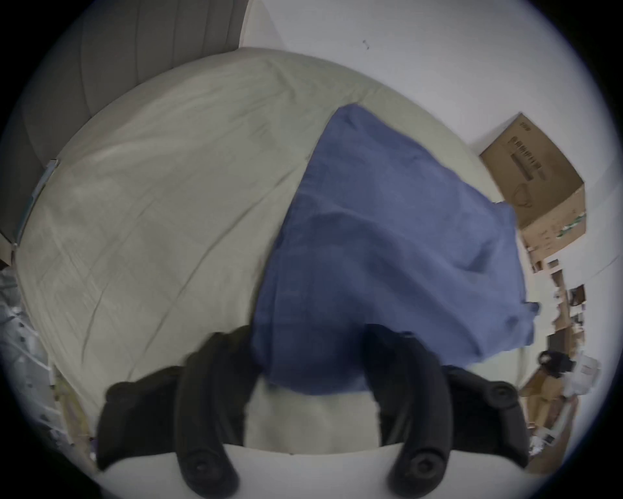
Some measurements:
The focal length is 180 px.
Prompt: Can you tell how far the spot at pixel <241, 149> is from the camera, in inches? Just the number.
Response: 6.1

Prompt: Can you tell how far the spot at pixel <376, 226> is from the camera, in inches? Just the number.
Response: 6.6

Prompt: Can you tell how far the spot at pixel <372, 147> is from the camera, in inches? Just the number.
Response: 8.5

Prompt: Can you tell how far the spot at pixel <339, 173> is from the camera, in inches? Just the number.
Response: 7.2

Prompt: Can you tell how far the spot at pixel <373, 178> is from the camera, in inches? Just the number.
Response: 7.8

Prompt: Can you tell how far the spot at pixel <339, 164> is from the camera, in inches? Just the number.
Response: 7.3

